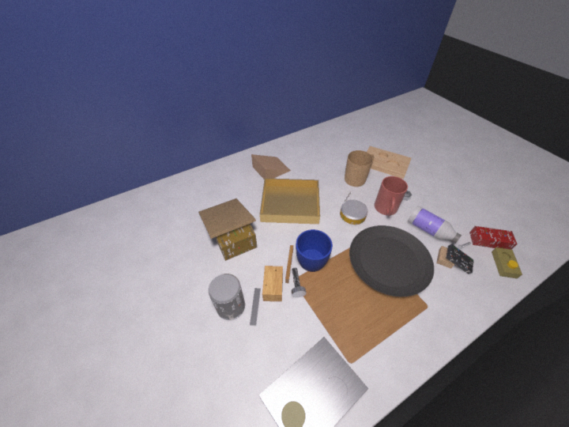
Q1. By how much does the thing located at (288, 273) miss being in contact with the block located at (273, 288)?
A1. 7 mm.

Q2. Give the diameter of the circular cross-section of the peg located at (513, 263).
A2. 22 mm.

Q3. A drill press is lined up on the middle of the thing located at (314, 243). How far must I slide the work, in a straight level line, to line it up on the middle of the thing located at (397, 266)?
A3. 222 mm.

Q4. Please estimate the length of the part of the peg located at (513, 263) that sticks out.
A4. 9 mm.

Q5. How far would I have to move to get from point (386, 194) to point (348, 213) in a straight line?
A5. 128 mm.

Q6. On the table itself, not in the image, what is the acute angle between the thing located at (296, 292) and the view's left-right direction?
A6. 82°.

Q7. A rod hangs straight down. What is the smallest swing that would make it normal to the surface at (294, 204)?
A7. 0°.

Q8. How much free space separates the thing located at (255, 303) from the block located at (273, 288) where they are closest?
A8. 9 mm.

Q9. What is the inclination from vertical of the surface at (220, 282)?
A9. 90°.

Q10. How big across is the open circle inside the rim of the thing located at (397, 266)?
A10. 231 mm.

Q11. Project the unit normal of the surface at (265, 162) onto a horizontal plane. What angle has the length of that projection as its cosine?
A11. 62°.

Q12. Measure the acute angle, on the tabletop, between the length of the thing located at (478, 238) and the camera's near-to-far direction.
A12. 79°.

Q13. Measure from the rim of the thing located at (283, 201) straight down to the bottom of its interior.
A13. 34 mm.

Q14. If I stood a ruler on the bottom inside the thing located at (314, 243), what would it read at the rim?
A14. 79 mm.

